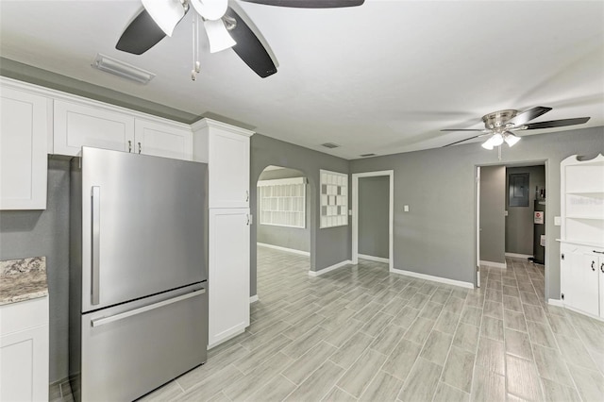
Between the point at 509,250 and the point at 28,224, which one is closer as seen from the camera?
the point at 28,224

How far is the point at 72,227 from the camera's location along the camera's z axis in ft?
6.19

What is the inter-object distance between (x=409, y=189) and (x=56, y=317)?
524 centimetres

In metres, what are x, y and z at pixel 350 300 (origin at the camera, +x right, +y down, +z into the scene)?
(0.75, 1.53, 3.57)

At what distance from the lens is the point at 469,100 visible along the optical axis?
2357 millimetres

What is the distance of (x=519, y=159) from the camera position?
3.64 m

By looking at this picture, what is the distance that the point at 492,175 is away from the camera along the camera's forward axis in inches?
209

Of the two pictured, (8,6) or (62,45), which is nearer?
(8,6)

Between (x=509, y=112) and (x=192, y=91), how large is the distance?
335 cm

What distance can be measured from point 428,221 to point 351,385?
11.4ft

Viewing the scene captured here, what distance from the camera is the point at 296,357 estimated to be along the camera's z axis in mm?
2279

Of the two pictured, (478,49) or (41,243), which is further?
(41,243)

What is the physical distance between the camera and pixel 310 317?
3.05 metres

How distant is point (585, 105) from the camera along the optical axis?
244cm

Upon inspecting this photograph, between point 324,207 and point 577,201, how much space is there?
12.3ft

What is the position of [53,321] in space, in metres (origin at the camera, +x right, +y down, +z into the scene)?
(-2.08, 1.01, 1.94)

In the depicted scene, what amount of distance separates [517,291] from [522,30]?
13.8 ft

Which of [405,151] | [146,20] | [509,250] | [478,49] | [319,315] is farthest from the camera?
[509,250]

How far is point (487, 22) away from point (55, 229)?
3441 mm

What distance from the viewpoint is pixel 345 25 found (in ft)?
4.50

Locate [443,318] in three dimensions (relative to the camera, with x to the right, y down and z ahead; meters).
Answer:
(1.84, 1.53, 3.02)

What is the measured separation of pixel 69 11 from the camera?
1.31 meters

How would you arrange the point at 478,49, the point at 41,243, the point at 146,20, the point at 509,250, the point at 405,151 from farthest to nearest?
the point at 509,250 → the point at 405,151 → the point at 41,243 → the point at 478,49 → the point at 146,20
